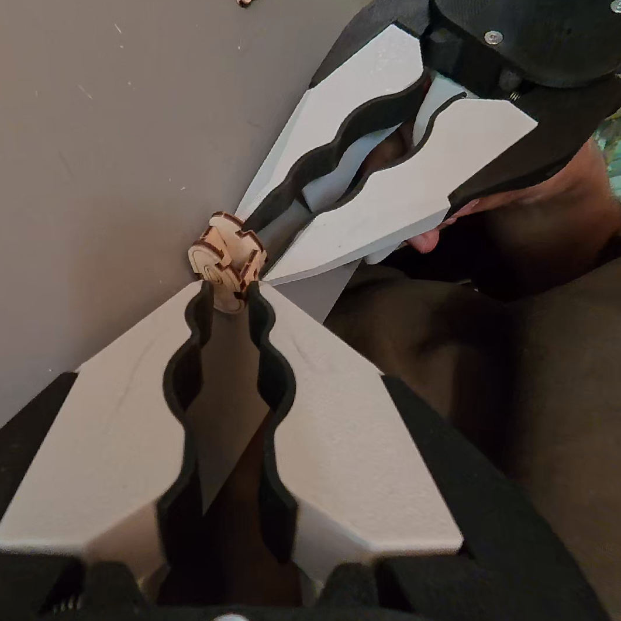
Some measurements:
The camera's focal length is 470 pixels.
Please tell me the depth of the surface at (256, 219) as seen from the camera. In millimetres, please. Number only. 164
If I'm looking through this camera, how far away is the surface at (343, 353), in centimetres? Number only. 10.2
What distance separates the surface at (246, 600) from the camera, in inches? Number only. 6.1
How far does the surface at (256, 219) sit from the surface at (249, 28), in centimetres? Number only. 8.7
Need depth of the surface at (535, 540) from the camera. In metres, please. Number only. 0.070
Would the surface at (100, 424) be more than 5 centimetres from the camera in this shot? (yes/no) Yes.
